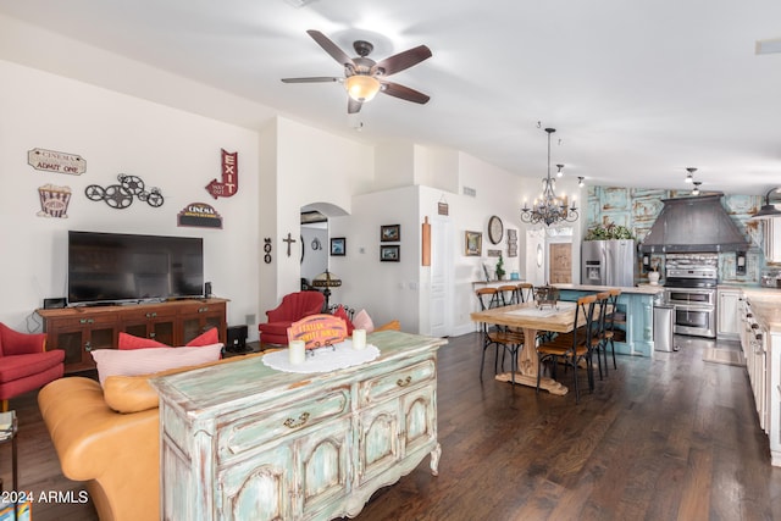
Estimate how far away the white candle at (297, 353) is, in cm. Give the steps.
Edge pixels: (297, 340), (297, 364)
Real size ≈ 12.2 cm
Size in pixels = 364 − 340 = 24 px
Focal length ≈ 390 px
Distance from the camera = focal length × real size / size in pixels = 390 × 12.2 / 24 = 198.2 cm
